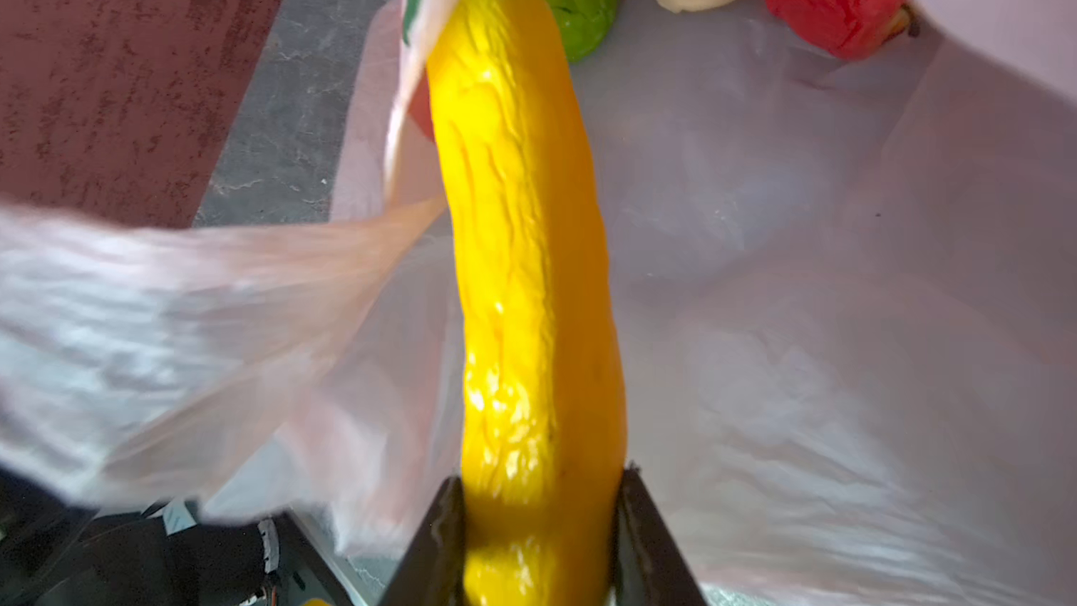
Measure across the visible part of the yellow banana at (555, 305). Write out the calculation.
Physical size ≈ 2.6 cm
Edges: (463, 311), (611, 303)
Size in pixels = √((611 - 463)² + (311 - 303)²) = 148 px
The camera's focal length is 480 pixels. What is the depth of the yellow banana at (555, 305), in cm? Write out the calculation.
Distance from the camera = focal length · physical size / size in pixels = 480 · 2.6 / 148 = 8.4 cm
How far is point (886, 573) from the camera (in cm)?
22.0
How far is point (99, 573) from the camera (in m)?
0.277
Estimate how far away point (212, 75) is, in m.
0.516
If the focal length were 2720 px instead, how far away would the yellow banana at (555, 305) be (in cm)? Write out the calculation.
Distance from the camera = focal length · physical size / size in pixels = 2720 · 2.6 / 148 = 47.8 cm
